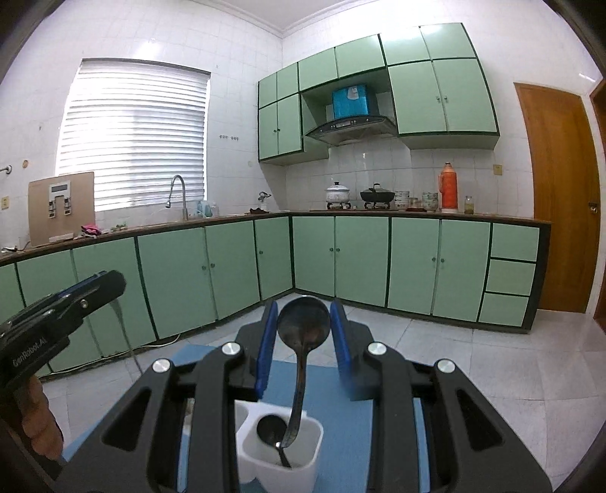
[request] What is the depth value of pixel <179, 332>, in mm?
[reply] ~1346 mm
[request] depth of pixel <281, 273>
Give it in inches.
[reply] ~82.7 in
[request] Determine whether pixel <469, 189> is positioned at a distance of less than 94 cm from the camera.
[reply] No
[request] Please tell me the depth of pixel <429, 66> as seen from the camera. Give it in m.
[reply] ~1.131 m
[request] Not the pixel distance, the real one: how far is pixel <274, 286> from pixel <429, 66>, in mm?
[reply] ~2249 mm
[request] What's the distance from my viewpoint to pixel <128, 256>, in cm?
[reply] ~107.3 cm
